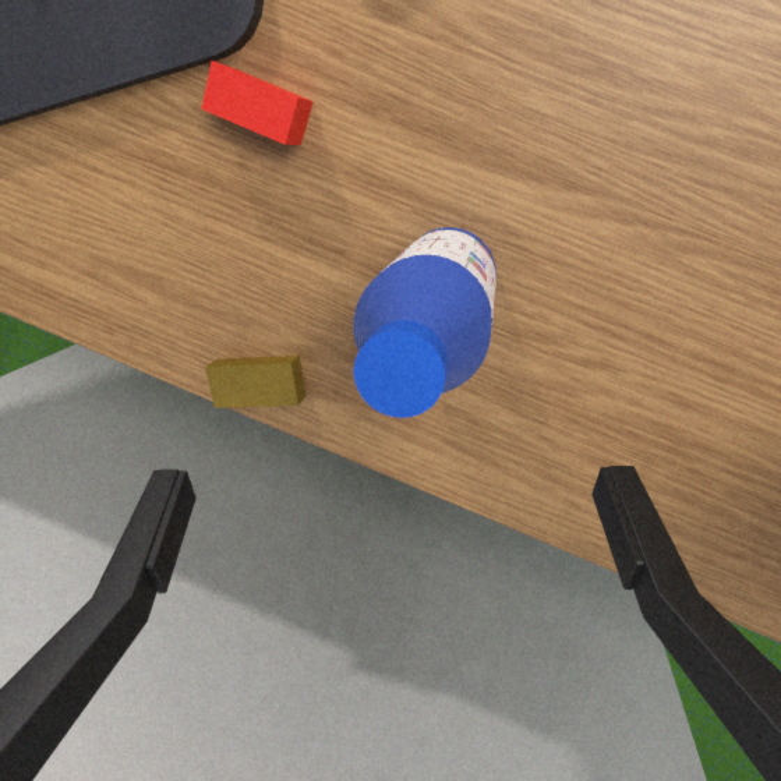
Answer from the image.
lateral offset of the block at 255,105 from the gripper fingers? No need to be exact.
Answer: 7cm to the left
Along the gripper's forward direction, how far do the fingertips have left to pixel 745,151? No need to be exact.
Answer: approximately 22cm
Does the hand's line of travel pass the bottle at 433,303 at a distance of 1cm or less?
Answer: no
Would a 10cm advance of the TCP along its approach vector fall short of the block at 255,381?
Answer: yes
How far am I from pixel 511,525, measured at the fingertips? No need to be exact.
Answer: approximately 29cm
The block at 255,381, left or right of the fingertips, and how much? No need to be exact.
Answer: 9cm to the left
